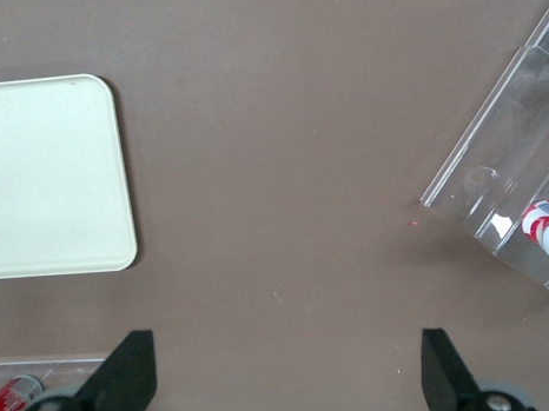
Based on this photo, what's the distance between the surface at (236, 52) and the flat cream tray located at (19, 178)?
approx. 33.5 centimeters

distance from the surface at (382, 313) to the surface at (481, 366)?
approx. 15.2 centimeters

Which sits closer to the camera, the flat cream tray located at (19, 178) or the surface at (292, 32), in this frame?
the surface at (292, 32)

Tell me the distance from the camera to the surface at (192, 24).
approx. 57.3 centimeters

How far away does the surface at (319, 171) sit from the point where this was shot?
approx. 59.4 centimeters

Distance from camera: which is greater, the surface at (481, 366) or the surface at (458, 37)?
the surface at (481, 366)

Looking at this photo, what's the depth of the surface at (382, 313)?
approx. 62.8 centimeters

